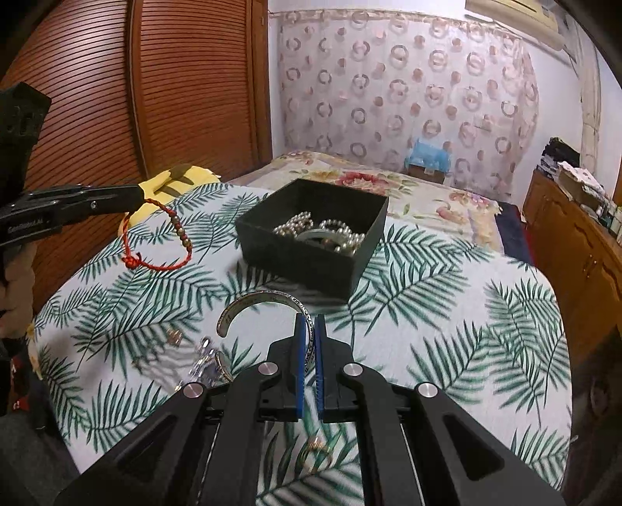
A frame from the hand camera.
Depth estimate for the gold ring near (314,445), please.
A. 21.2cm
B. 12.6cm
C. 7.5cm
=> B
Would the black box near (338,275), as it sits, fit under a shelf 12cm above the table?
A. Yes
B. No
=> A
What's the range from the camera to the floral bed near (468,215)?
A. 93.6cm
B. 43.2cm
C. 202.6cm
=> A
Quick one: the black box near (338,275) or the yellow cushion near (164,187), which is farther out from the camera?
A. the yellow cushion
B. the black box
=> A
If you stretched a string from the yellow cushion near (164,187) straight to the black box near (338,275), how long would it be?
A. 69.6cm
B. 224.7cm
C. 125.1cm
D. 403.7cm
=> A
